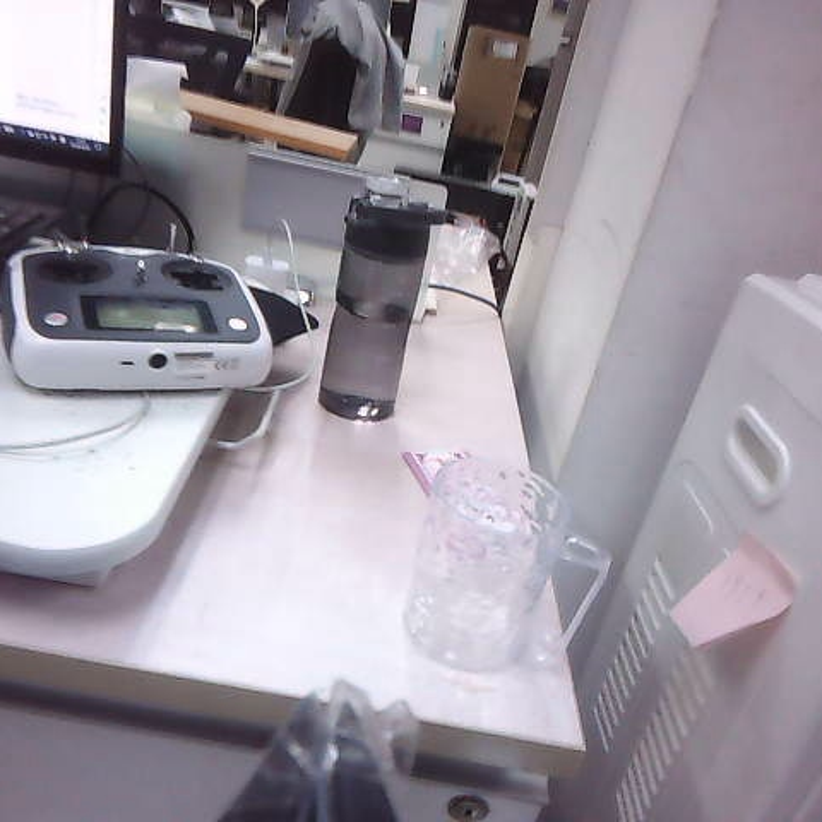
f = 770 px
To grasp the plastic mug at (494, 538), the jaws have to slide right.
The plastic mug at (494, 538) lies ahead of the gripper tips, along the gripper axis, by 26.3 cm.
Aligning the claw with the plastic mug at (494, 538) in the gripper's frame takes 5.8 cm right and 17.8 cm down.
